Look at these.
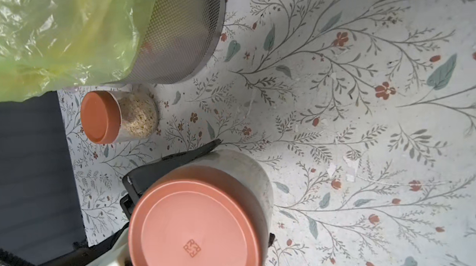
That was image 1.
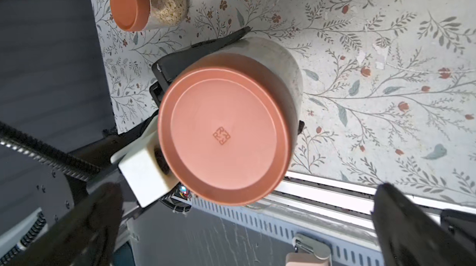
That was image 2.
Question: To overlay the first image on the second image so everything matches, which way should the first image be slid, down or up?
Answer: Up.

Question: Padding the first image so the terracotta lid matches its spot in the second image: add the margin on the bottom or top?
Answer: Bottom.

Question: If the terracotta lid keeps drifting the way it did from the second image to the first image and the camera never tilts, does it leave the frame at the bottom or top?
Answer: Bottom.

